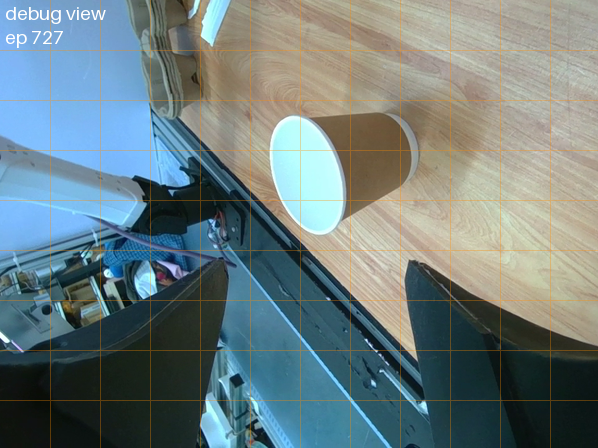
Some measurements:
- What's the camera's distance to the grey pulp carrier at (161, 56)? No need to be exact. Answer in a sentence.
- In this image, the depth of the grey pulp carrier at (161, 56) is roughly 57 cm.
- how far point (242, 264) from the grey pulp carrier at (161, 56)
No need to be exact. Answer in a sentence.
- The real-world distance between point (242, 264) and the grey pulp carrier at (161, 56) is approximately 35 cm.
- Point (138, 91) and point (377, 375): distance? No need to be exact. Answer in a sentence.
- The actual distance between point (138, 91) and point (377, 375) is close to 73 cm.
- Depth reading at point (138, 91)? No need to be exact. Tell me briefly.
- Point (138, 91) lies at roughly 85 cm from the camera.
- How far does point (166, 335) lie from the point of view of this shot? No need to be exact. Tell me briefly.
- Point (166, 335) appears at a camera distance of 9 cm.
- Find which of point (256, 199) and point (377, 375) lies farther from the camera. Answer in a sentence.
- Depth comparison of point (256, 199) and point (377, 375): the farther is point (256, 199).
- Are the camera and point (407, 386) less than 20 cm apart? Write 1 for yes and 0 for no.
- 0
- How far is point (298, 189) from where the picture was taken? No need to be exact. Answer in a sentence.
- The distance between the camera and point (298, 189) comes out to 31 cm.
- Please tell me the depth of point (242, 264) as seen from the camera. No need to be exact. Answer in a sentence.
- The estimated depth of point (242, 264) from the camera is 71 cm.
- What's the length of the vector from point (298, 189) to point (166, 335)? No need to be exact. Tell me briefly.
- The distance separating point (298, 189) and point (166, 335) is roughly 22 cm.
